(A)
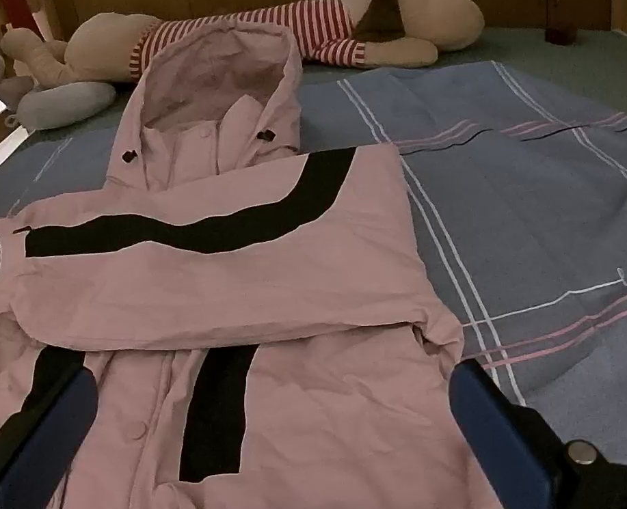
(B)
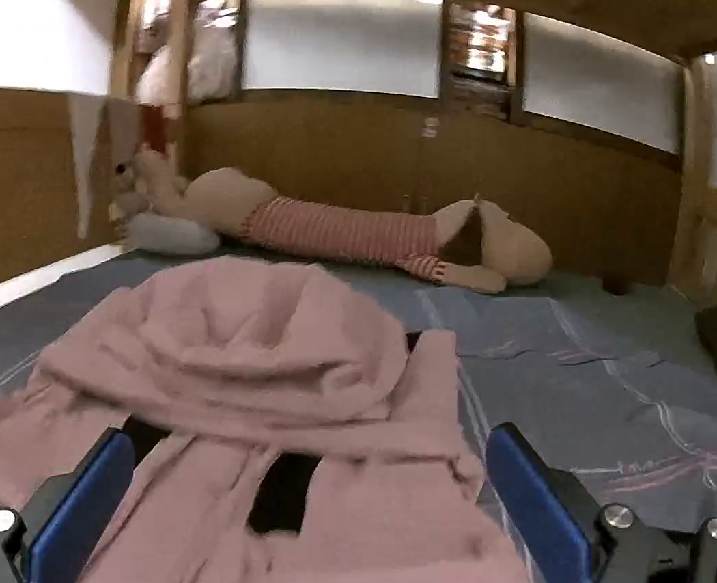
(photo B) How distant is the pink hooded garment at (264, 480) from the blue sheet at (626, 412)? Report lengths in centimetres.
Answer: 50.5
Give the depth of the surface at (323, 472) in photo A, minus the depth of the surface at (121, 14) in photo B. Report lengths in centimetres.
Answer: -196.9
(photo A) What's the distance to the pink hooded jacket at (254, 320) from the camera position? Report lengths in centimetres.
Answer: 29.5
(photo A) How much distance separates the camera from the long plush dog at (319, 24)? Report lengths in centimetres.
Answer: 85.8
